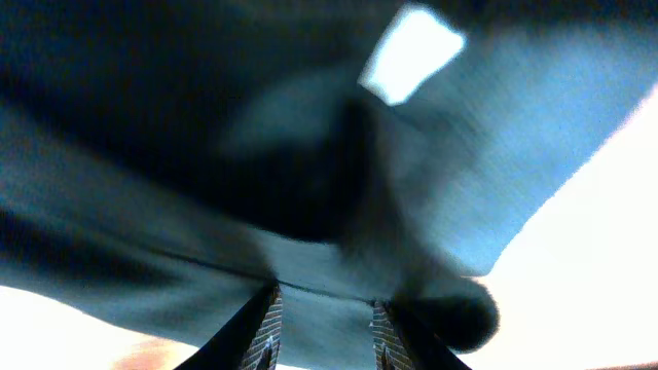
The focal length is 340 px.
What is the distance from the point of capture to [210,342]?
0.204 ft

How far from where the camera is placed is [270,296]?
8.6 cm
